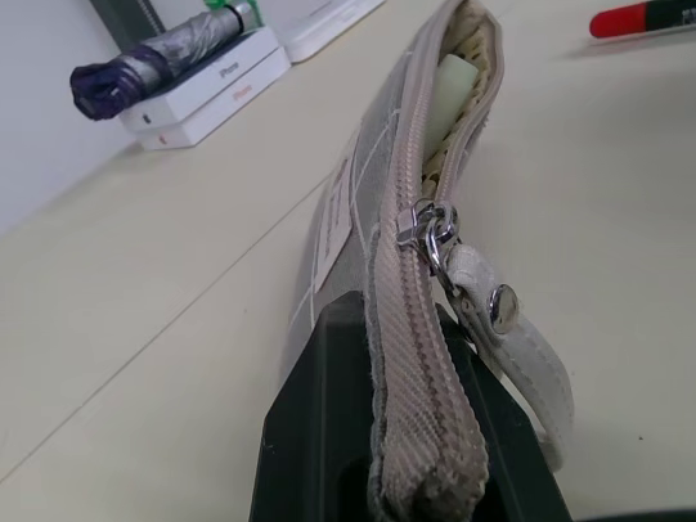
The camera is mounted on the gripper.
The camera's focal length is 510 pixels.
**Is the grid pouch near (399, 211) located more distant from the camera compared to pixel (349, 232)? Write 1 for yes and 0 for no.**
0

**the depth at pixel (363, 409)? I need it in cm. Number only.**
6.3

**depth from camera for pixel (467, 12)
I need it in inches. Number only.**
5.7

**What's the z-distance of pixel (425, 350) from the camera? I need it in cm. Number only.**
6.5

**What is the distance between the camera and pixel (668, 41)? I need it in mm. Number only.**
276

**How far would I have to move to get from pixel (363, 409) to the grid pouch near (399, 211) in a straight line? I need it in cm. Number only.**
3.3

